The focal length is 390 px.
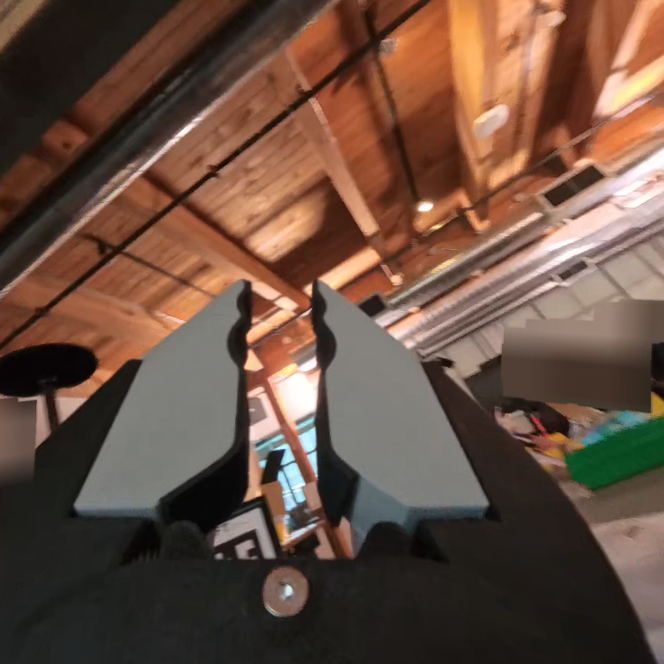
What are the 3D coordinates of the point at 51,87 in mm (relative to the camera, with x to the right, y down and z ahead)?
(-944, -821, 1185)

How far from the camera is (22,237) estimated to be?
1740 mm

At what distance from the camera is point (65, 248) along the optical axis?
282.3 cm

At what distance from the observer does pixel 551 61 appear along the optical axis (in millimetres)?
3738

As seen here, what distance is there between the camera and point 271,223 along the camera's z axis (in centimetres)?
386.9

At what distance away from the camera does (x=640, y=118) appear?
4966 millimetres

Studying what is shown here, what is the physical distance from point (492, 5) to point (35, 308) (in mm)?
3787

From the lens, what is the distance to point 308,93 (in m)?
2.33

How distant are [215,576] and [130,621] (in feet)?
0.04

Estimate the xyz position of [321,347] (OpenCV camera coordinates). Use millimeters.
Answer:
(-4, 4, 105)

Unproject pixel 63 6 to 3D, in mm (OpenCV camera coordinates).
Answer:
(-794, -962, 1037)

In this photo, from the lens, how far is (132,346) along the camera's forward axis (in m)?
4.44

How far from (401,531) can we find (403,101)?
3910 millimetres

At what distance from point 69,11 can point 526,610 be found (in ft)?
5.32

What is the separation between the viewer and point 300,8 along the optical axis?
158.0cm

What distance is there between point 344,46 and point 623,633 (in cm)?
327.8

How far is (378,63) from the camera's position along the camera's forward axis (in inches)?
113.38

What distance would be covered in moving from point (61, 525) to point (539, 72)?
189.09 inches
